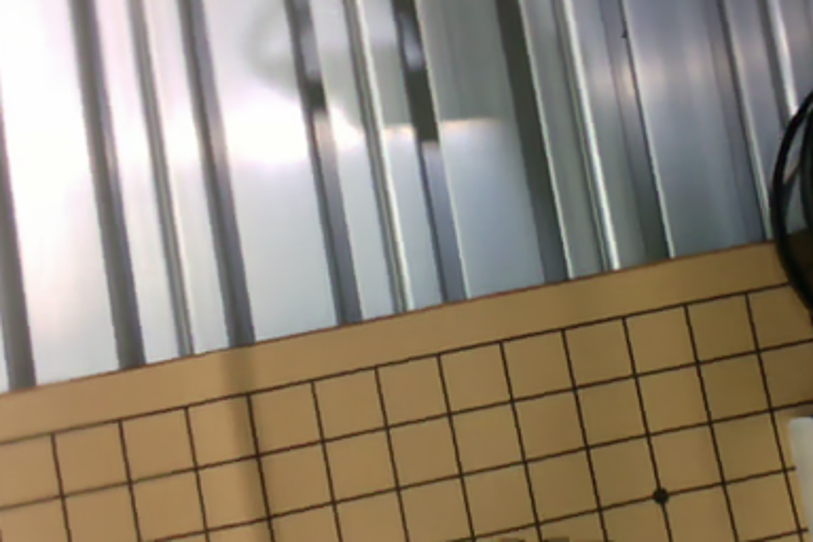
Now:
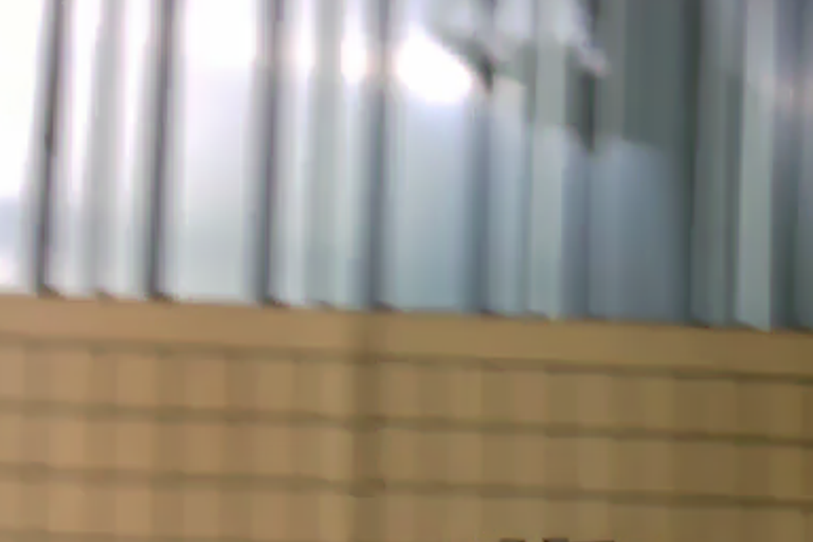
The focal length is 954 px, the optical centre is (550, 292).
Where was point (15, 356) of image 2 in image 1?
out of view
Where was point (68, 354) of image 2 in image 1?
out of view
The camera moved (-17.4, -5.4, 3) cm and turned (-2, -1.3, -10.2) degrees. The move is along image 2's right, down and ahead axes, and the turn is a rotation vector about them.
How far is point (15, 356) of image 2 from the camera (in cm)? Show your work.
Match in image 1: out of view, so can't triangulate
Depth by eye ≈ 31.5 cm
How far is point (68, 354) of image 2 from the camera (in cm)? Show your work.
Match in image 1: out of view, so can't triangulate
Depth by eye ≈ 31.6 cm
